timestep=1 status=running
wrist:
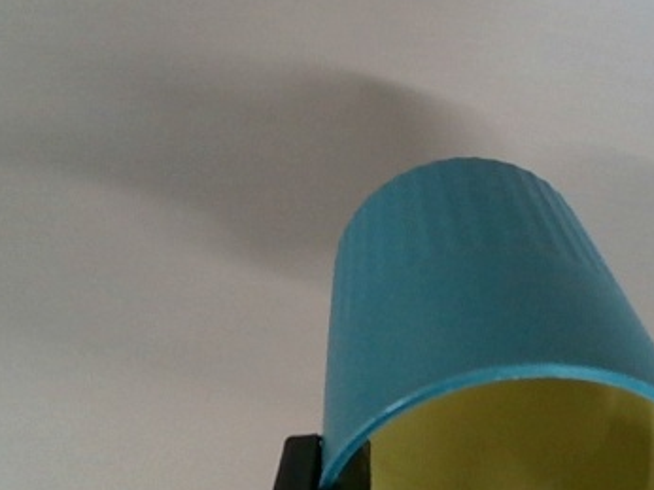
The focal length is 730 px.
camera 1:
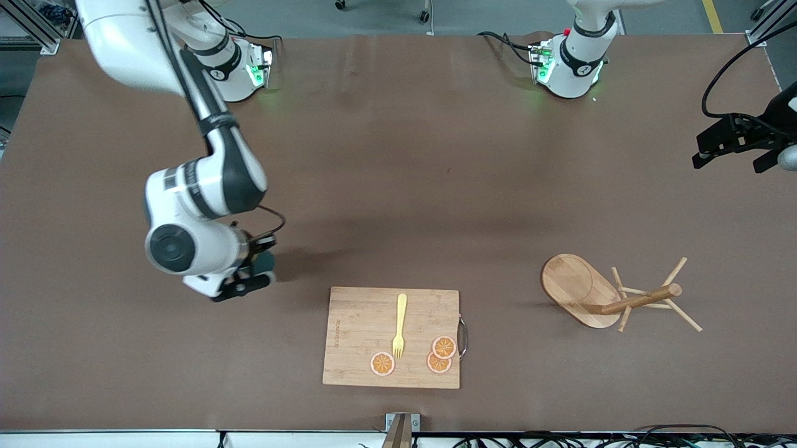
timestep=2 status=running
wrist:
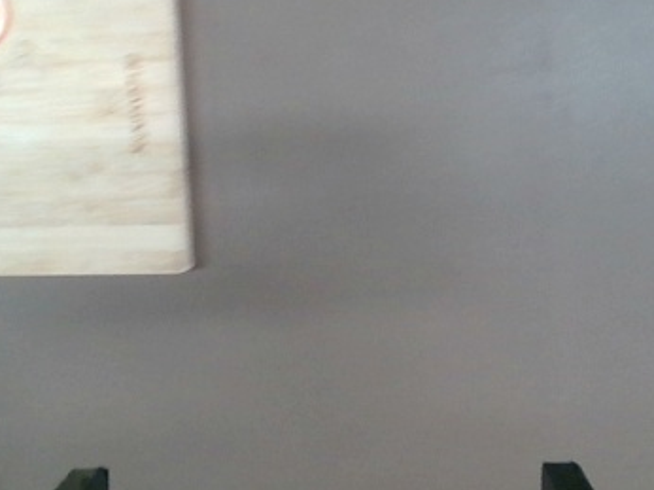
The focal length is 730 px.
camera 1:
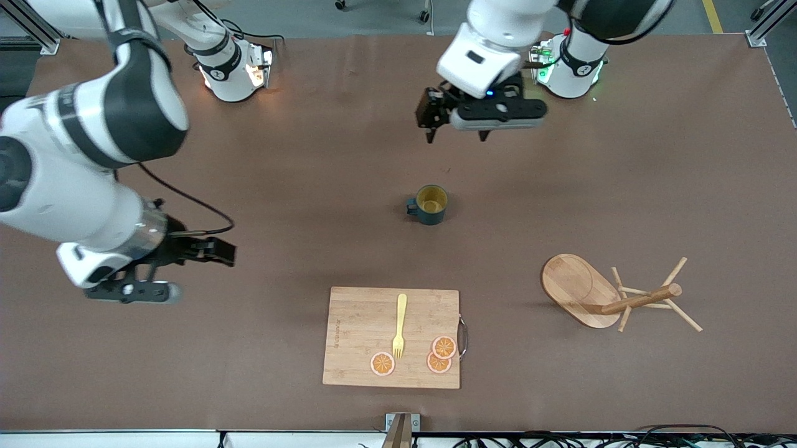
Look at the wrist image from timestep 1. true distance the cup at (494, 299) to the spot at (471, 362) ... 1.6 centimeters
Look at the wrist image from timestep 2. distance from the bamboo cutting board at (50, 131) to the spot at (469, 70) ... 29.6 centimeters
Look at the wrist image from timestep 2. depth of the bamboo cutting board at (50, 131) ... 52.4 centimeters
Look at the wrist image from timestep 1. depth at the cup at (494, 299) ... 13.0 centimeters
